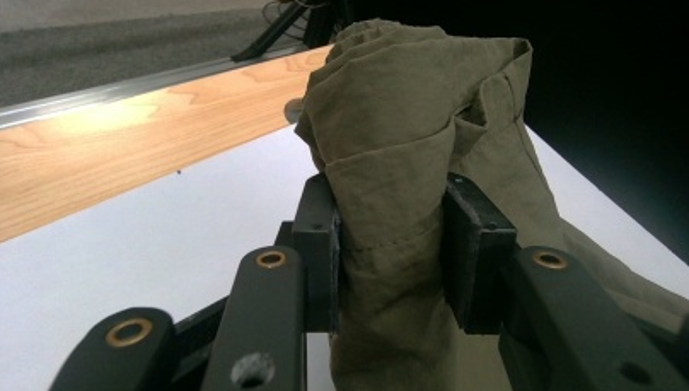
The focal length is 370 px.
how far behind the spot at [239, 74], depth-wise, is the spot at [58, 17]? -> 85.9 centimetres
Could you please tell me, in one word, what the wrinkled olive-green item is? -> Fabric
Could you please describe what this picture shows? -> A black two-jaw gripper holds a bunched olive-green piece of fabric above a white surface, with a light wooden strip and grey flooring in the background.
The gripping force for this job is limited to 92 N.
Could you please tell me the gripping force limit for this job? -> 92 N
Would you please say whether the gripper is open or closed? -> Closed around an item
